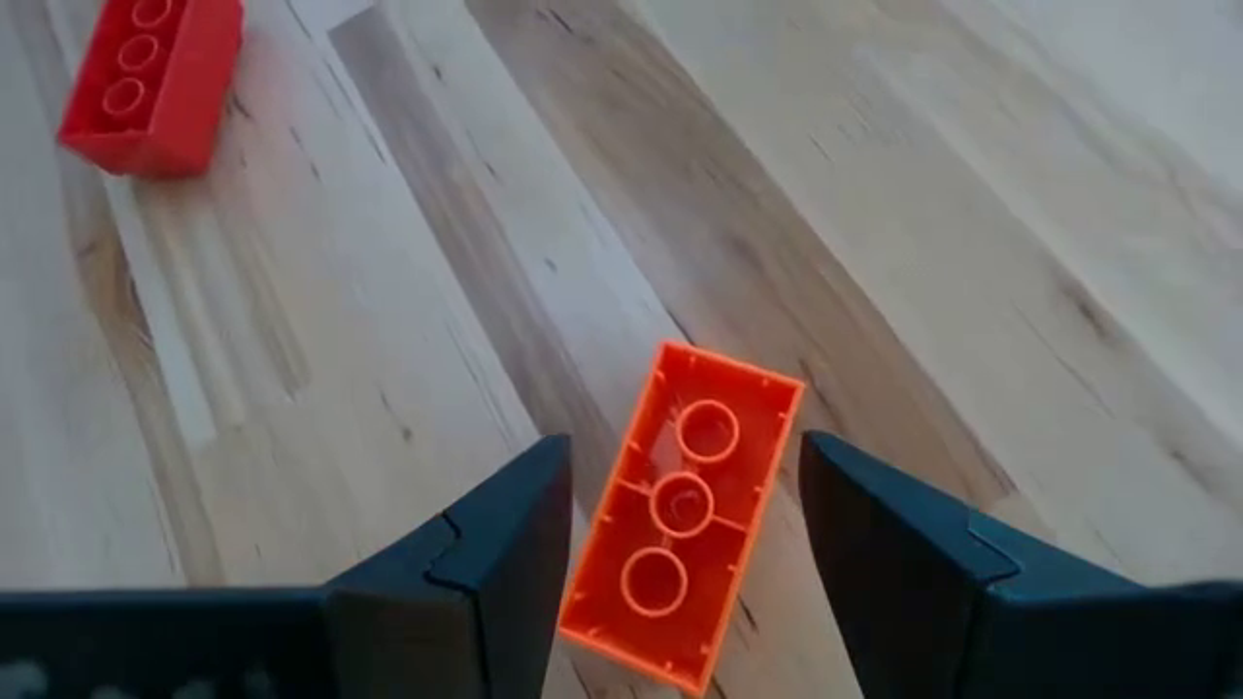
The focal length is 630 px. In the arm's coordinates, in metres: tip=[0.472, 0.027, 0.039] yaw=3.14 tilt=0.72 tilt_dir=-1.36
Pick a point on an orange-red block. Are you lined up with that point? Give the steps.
Orange-red block: pixel (684, 509)
Going straight down, the gripper lands at: (703, 474)
Error right in the picture ≈ -0.004 m
Error up in the picture ≈ -0.006 m
Picture right, in the arm's axes = (cos(yaw), sin(yaw)) = (cos(3.14), sin(3.14)) = (-1.000, 0.002)
Picture up, in the arm's axes = (-sin(yaw), cos(yaw)) = (-0.002, -1.000)
Move = error right · picture right + error up · picture up = -0.004 · (-1.000, 0.002) + (-0.006) · (-0.002, -1.000) = (0.004, 0.006) m
Goal = tip + move = (0.472, 0.027) + (0.004, 0.006) = (0.476, 0.033) m
Length of the move = √(0.004² + 0.006²) = 0.007 m
Lined up (within 0.02 m)? 0.007 < 0.02, so yes
